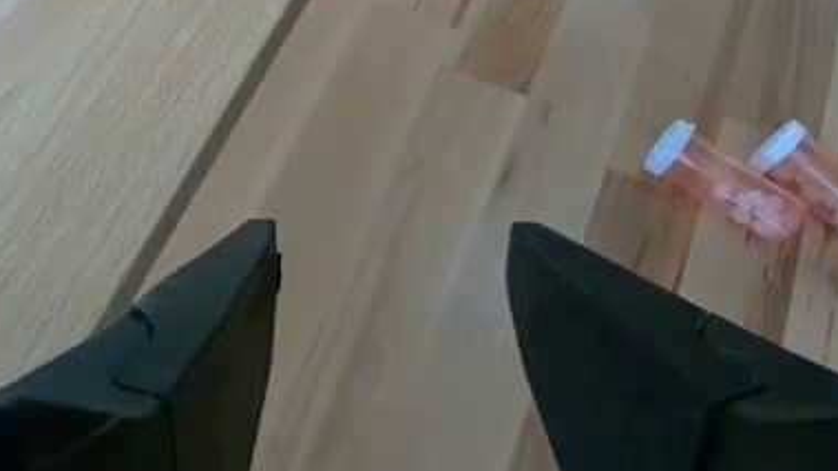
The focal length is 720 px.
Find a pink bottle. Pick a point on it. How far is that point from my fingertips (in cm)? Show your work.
Where the fingertips would meet: pixel (407, 257), depth ≈ 11.0 cm
Pink bottle: pixel (730, 191), depth ≈ 31.8 cm
Forward = object depth − fingertip depth = 31.8 − 11.0 = 20.8 cm
Right of the fingertips ≈ 16.4 cm
Down from the fingertips ≈ 0.7 cm
Distance = √(forward² + right² + down²) = √(20.8² + 16.4² + 0.7²) = 26.5 cm
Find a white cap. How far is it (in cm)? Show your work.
Position in the image: (677, 135)
Edges: (649, 173), (687, 122)
Size in pixels = √((687 − 649)² + (173 − 122)²) = 64 px
Physical size ≈ 2.8 cm
Distance from the camera = focal length × physical size / size in pixels = 720 × 2.8 / 64 = 31.5 cm
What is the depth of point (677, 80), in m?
0.345
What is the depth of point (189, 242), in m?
0.308
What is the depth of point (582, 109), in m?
0.337
